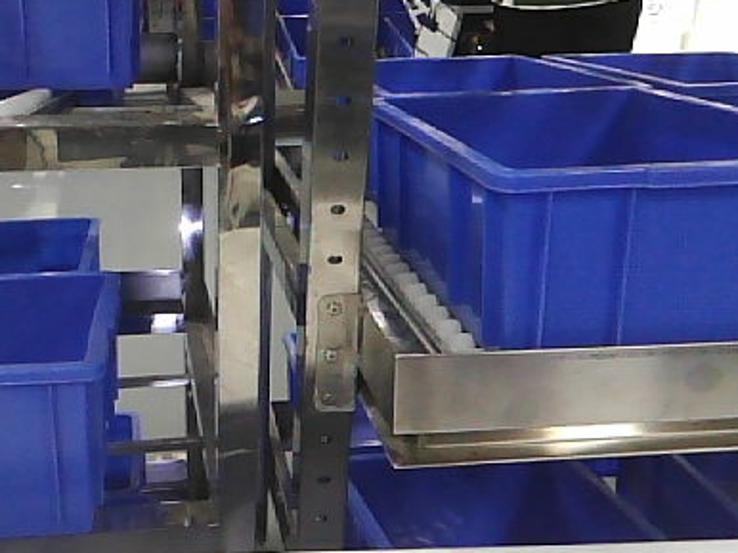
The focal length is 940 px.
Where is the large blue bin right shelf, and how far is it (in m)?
(536, 217), 0.738 m
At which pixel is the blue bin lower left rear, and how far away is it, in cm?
(4, 247), 158.4 cm
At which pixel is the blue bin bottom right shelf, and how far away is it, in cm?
(566, 500), 135.9 cm
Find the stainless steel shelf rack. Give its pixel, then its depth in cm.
(308, 385), 90.2 cm
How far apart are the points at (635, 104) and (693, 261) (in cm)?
47.1
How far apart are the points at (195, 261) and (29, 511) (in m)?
0.841
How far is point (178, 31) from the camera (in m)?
1.440
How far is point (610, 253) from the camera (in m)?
0.761
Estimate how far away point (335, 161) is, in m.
0.812
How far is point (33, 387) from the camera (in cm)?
83.9
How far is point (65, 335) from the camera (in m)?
1.168
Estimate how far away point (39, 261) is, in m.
1.585
